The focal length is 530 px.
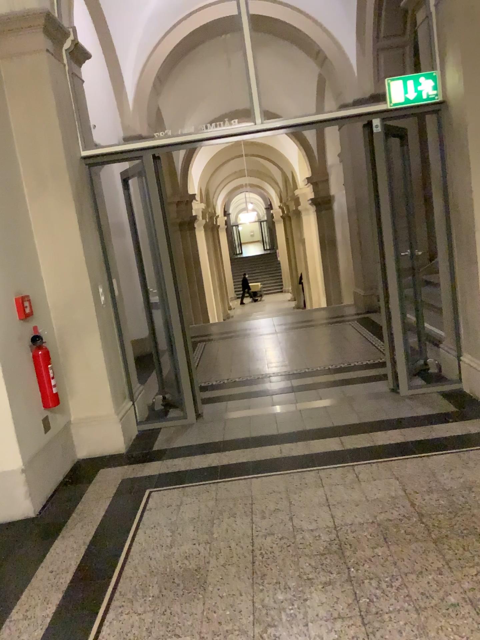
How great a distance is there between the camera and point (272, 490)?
2.98 meters

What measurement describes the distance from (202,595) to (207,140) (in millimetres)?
3006

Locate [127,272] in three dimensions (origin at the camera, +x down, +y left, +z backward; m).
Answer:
(-0.36, 1.00, -4.75)

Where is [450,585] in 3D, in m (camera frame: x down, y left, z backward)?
(1.05, -0.81, -2.05)

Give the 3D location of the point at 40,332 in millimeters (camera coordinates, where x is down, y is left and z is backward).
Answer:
(128, 1301, -3475)

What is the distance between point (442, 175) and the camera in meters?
4.05

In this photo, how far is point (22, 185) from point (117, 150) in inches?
30.3

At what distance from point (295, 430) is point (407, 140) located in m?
2.59

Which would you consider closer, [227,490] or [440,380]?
[227,490]

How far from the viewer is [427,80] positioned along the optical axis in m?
3.78

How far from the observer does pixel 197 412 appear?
4.45 m

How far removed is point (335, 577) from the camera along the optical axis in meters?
2.16

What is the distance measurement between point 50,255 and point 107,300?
0.54 meters

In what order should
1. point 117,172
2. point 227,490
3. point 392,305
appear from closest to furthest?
point 227,490, point 392,305, point 117,172

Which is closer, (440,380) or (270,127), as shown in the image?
(270,127)

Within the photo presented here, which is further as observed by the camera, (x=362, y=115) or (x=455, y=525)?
(x=362, y=115)

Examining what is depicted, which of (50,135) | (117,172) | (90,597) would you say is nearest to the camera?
(90,597)

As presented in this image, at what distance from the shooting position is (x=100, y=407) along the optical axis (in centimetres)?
387

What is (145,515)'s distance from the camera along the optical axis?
2.88m

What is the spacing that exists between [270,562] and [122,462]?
5.37ft

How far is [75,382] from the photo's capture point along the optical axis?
3.85m

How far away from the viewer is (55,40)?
3.53 m

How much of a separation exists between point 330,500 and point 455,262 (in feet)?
7.15
